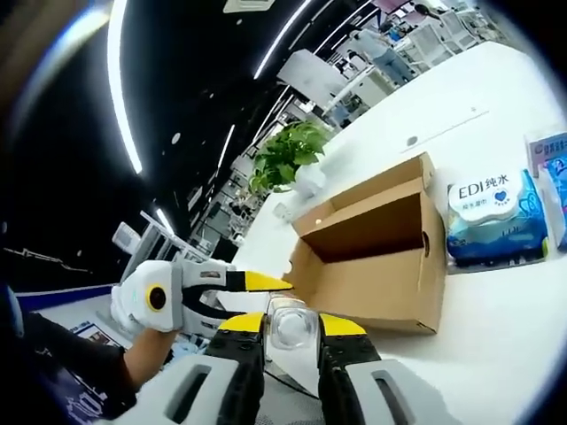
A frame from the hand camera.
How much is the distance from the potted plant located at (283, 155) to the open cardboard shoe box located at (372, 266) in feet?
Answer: 1.7 ft
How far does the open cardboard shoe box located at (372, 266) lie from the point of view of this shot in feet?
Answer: 1.0 ft
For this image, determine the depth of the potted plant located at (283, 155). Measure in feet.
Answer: 2.2 ft
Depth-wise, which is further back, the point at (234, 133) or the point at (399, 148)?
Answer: the point at (234, 133)
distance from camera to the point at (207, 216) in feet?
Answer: 17.6 ft
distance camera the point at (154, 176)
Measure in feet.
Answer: 9.1 ft
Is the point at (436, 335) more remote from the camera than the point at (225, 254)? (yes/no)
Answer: no
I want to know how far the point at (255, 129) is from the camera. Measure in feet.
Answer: 16.8 ft
